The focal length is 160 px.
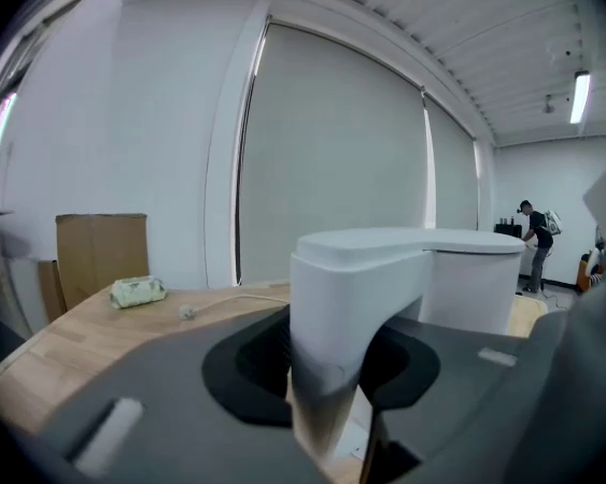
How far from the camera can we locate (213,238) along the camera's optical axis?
1.946 ft

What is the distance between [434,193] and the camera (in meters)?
1.336

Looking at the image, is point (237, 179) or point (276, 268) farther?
point (276, 268)

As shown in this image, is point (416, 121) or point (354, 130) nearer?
point (354, 130)

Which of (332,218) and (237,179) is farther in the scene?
(332,218)

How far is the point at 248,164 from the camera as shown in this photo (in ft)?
2.489

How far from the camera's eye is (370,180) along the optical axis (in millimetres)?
1033

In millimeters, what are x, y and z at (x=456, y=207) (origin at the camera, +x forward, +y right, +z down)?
(1556, 1997, -424)

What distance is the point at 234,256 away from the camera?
0.764 m

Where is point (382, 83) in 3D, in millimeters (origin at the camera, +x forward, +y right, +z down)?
(978, 704, -1449)

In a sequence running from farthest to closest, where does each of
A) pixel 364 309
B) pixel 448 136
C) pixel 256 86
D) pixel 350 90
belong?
pixel 448 136, pixel 350 90, pixel 256 86, pixel 364 309

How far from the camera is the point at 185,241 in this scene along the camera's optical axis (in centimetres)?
57.6

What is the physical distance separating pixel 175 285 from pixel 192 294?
191mm

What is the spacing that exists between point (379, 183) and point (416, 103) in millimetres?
1239

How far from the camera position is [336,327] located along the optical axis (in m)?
0.064

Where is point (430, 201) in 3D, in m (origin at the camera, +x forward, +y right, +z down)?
(1.324, 1.277, -0.392)

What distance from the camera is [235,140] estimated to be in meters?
0.581

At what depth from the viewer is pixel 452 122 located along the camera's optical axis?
56.68 inches

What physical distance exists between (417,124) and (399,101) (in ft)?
0.986

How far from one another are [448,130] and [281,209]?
2.500 metres

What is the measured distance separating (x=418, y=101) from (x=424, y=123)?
0.278m

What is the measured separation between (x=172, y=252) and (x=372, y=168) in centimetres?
126.1

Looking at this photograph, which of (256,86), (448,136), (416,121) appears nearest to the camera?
(256,86)
